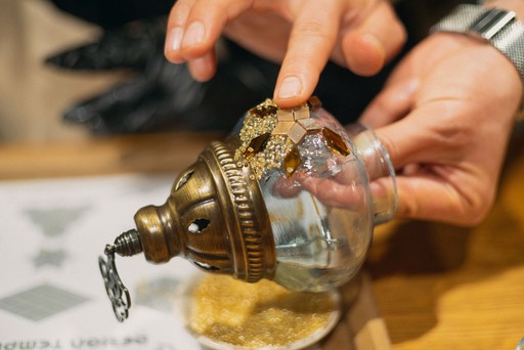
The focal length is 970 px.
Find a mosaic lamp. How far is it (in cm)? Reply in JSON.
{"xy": [269, 204], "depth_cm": 62.5}
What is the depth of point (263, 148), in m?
0.629
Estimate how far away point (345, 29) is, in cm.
77.7
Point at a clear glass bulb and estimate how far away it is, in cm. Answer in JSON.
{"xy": [324, 201], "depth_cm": 63.0}
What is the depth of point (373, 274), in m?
0.783
